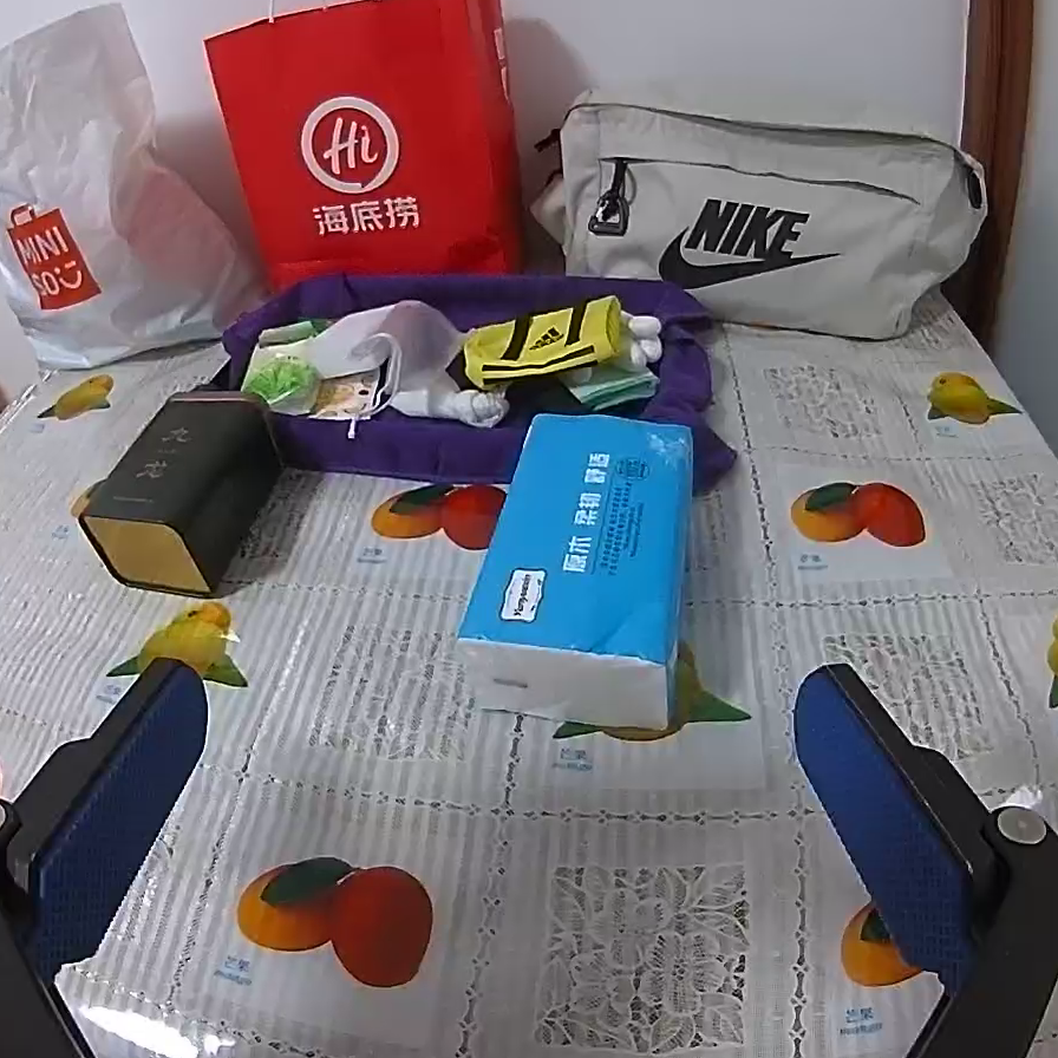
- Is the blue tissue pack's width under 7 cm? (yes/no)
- No
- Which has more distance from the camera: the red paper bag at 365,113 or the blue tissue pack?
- The red paper bag
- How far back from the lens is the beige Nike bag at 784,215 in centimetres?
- 51 cm
